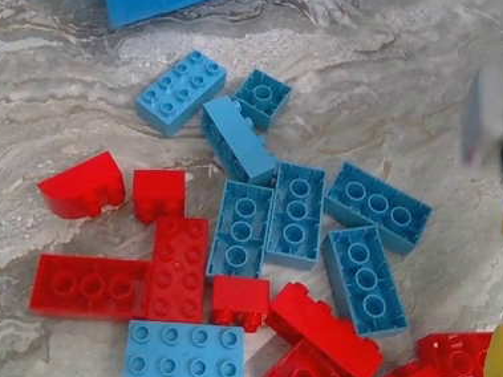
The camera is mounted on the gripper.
### Rotate the picture so its left edge becomes the top. Is the light blue brick located at (365, 292) now above or below the stud-up blue brick located at (167, 104)?
below

### Splitting the image down the middle, would the left piece hold less or more of the light blue brick located at (365, 292) than the right piece?
less

